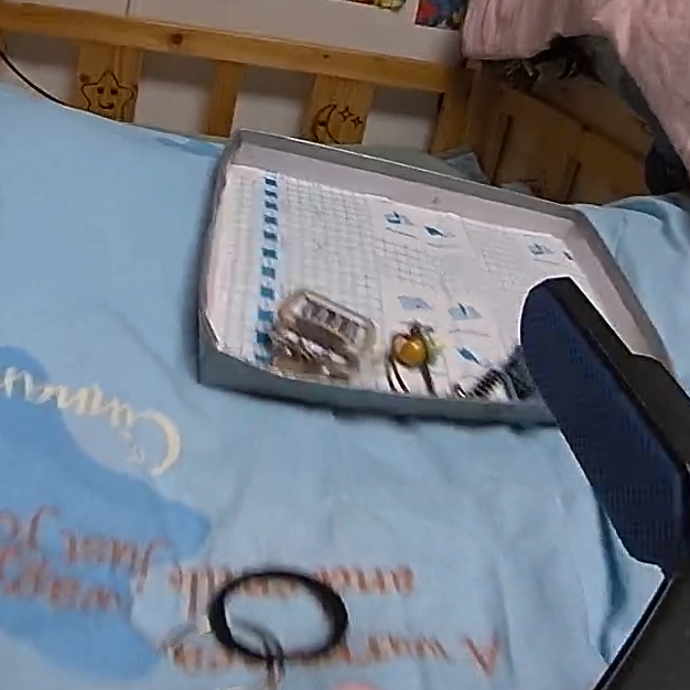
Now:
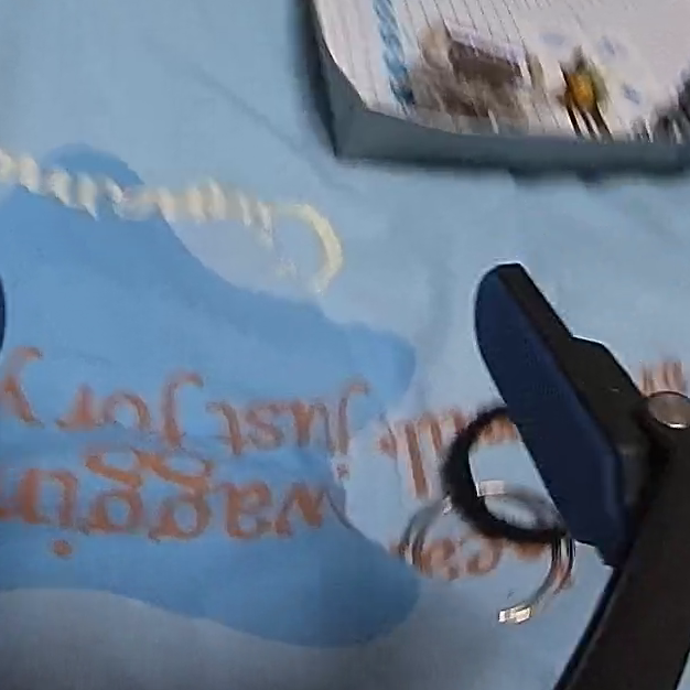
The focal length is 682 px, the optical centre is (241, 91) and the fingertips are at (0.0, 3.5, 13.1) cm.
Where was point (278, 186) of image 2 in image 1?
[145, 398]
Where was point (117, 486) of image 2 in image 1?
out of view
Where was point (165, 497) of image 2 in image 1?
[17, 573]
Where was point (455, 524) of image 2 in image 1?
[207, 639]
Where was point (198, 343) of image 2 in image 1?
[62, 493]
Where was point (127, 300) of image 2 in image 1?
[20, 456]
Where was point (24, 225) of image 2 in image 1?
out of view
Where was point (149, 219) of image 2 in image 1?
[46, 404]
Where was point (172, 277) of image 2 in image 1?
[54, 449]
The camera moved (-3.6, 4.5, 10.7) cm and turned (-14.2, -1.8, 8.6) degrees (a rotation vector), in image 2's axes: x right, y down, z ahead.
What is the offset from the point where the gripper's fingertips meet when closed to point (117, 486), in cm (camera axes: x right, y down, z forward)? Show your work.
Match in image 1: out of view, so can't triangulate
Depth by eye ≈ 13.7 cm
Right of the camera ≈ -2.9 cm
Down from the camera ≈ 9.1 cm
Offset = (right, down, depth) - fingertips = (-2.9, 9.1, 13.7) - (0.0, 3.5, 13.1) = (-2.9, 5.6, 0.6) cm
Is that point where the fingertips would close? no
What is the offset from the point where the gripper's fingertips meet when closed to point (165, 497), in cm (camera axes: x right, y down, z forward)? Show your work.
Match in image 1: (17, 573)
Lens distortion: too large to triangulate
Depth by eye ≈ 13.8 cm
Right of the camera ≈ -1.8 cm
Down from the camera ≈ 9.5 cm
Offset = (right, down, depth) - fingertips = (-1.8, 9.5, 13.8) - (0.0, 3.5, 13.1) = (-1.8, 6.0, 0.7) cm
Is that point where the fingertips would close? no
